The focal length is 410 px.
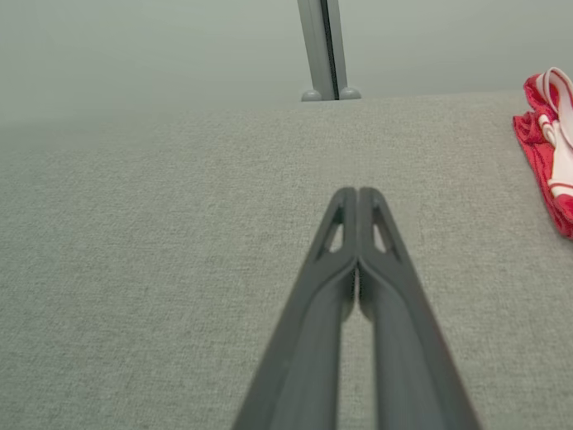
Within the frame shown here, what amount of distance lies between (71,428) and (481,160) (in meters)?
0.302

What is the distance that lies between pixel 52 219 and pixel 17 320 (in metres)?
0.097

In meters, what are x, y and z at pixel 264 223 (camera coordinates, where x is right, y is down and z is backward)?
(-0.014, 0.006, -0.289)

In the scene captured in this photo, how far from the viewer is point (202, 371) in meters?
0.220

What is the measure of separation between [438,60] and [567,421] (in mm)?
614

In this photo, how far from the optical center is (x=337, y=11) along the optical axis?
2.082 ft

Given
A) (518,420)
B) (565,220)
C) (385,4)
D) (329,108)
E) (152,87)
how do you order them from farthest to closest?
(152,87), (385,4), (329,108), (565,220), (518,420)

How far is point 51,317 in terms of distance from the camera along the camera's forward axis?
0.269 meters

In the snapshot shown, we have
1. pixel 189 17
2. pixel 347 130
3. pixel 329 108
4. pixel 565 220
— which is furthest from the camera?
pixel 189 17

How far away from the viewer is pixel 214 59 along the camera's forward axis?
73.6cm

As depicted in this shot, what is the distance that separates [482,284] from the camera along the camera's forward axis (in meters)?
0.216

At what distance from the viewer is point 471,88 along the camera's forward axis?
0.658 metres

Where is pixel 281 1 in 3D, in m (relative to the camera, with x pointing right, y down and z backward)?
(-0.010, -0.347, -0.641)

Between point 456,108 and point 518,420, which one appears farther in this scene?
point 456,108

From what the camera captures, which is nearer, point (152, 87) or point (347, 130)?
point (347, 130)

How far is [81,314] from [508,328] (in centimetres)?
24.1

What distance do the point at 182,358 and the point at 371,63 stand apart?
599 mm

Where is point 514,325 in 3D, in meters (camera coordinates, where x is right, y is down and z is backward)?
(0.116, 0.058, -0.196)

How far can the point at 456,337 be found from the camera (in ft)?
0.652

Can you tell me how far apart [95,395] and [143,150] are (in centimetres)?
24.6

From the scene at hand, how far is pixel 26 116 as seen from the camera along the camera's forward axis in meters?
0.919

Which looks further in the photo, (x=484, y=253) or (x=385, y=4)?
(x=385, y=4)

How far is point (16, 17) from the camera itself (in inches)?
30.36
